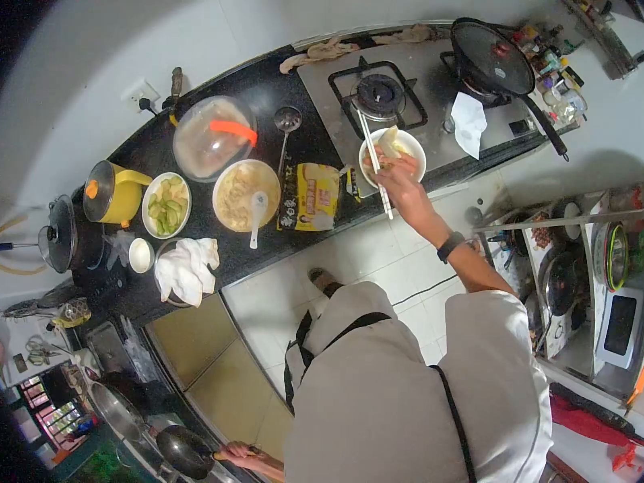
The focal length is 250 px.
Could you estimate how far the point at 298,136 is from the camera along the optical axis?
0.58 metres

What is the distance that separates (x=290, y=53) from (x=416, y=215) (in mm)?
583

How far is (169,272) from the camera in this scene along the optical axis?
1.691 ft

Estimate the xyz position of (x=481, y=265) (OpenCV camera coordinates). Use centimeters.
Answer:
(27.5, 4.3, 36.2)

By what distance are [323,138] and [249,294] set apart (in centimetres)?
95.2

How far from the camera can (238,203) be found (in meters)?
0.57

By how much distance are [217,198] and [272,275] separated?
2.456ft

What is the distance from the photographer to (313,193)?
55.6cm

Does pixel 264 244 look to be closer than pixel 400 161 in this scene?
No

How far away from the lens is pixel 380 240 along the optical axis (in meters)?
1.35

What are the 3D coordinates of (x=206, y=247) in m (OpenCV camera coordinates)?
(-0.291, 0.016, 0.572)

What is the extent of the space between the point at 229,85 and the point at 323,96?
271mm

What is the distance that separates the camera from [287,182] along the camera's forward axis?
21.82 inches

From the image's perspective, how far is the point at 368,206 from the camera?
1.877ft

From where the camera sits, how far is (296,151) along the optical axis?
0.58 metres

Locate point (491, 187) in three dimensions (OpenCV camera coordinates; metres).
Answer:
(1.078, -0.348, 1.283)

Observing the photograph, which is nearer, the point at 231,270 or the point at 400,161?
the point at 400,161

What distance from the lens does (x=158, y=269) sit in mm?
501

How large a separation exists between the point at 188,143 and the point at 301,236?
376 millimetres

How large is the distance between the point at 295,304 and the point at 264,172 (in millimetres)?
872
